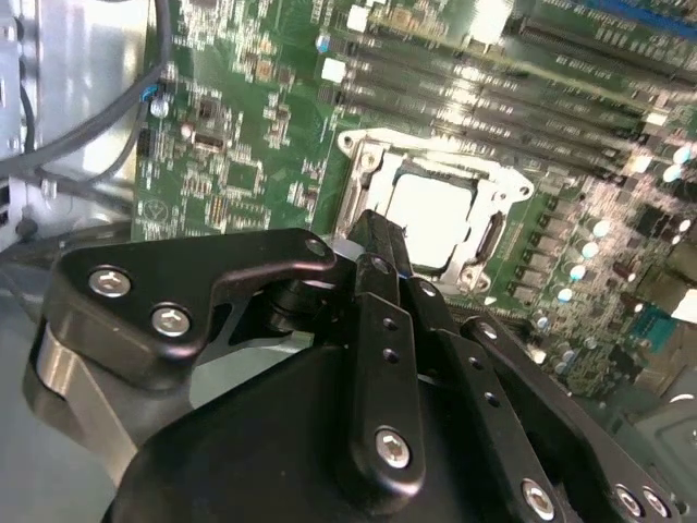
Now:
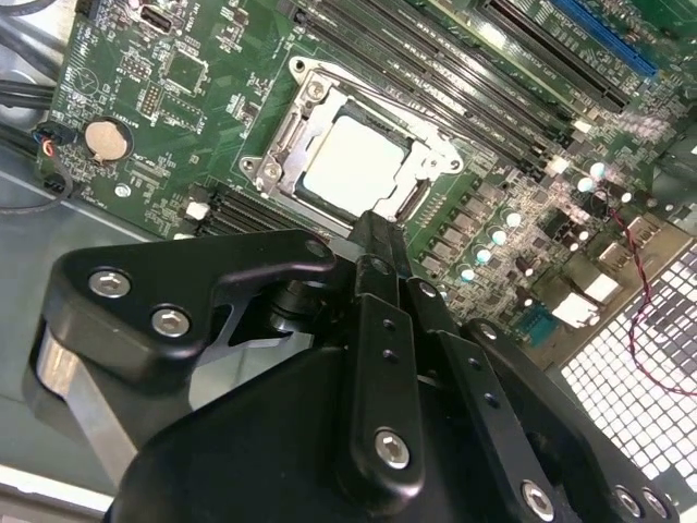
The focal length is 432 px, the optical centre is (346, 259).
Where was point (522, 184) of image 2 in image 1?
[600, 190]
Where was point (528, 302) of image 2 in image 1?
[639, 307]
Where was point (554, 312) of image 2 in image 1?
[671, 311]
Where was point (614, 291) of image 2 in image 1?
out of view
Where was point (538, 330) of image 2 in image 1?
[656, 333]
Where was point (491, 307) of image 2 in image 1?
[597, 320]
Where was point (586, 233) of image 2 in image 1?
[687, 222]
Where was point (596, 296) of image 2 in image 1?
out of view
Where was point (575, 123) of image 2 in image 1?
[647, 118]
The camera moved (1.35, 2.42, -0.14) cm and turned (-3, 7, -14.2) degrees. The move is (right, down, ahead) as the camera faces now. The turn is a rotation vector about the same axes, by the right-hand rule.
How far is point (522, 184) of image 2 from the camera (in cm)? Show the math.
Same point in image 1: (600, 190)
Lens distortion: small
Corrected for the turn = (600, 190) rotated by (3, -7, 14.2) degrees = (546, 227)
Disparity in y = 227 - 184 = 43 px
Pixels from centre = 227 - 259 = -32 px
Depth = (focal length × move down - pixels from centre × move ahead) / disparity = (432 × 2.42 - (-32) × (-0.14)) / 43 = (1045.44 - 4.48) / 43 = 1040.96 / 43 = 24.2 cm
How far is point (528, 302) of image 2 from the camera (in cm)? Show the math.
Same point in image 1: (639, 307)
Lens distortion: small
Corrected for the turn = (639, 307) rotated by (3, -7, 14.2) degrees = (550, 341)
Disparity in y = 341 - 302 = 39 px
Pixels from centre = 341 - 259 = 82 px
Depth = (focal length × move down - pixels from centre × move ahead) / disparity = (432 × 2.42 - 82 × (-0.14)) / 39 = (1045.44 - (-11.48)) / 39 = 1056.92 / 39 = 27.1 cm
